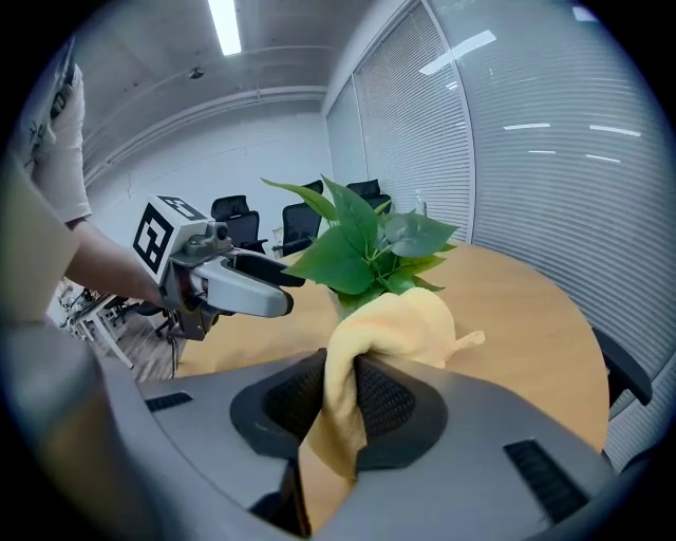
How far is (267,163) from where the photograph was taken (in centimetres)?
216.7

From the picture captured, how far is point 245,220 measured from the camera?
129.0cm

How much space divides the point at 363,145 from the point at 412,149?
732 mm

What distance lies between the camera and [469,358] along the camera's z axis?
0.170 meters

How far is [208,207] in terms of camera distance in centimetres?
211.5

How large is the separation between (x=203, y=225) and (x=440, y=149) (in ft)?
3.690

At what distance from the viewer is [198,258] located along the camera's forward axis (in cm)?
12.1

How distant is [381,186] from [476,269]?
48.68 inches

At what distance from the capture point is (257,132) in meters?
1.948

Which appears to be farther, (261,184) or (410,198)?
(261,184)

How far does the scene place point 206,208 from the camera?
2108mm

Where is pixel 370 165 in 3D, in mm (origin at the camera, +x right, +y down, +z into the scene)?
(288, -1051, 1410)

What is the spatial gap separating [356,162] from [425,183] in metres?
1.066

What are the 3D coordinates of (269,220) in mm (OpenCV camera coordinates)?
(-1190, -847, 2476)

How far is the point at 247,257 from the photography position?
0.636 ft

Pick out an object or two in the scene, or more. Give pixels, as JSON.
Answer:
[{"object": "cloth", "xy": [393, 323]}]

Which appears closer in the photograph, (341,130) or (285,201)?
(341,130)

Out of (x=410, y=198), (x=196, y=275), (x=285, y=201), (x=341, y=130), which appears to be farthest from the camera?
(x=285, y=201)
